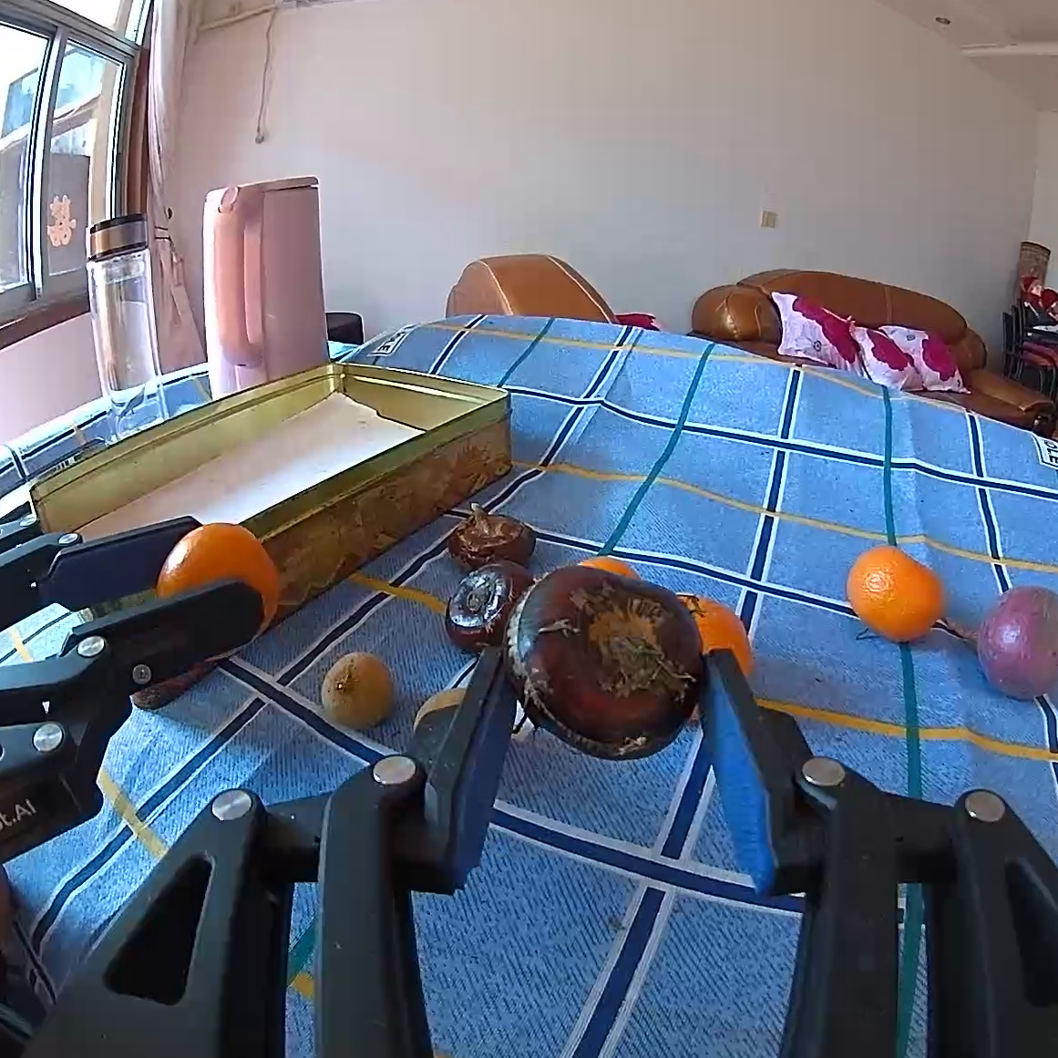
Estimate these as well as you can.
Disregarding distance from the camera, which is smaller: the dark brown round fruit at (x=606, y=662) or the small tan fruit at (x=357, y=689)?
Answer: the small tan fruit
If a person carried the purple bulb to the pink kettle, would they be moving it farther from the camera or closer to the camera?
Answer: farther
Determine if the dark brown round fruit at (x=606, y=662) sits right or left of the purple bulb in the picture.
Answer: left
As the camera sees it, how much left or right, up or down, and forward or back does the dark brown round fruit at (x=606, y=662) need to travel to get to the small tan fruit at (x=357, y=689)?
Answer: 8.2cm left, 3.0cm down and 6.5cm forward
Which direction, right or left, would a robot push the pink kettle to get it to the dark brown round fruit at (x=606, y=662)?
Answer: right
The purple bulb remains still. In the picture, must the pink kettle travel down or up to get to it?
Answer: down
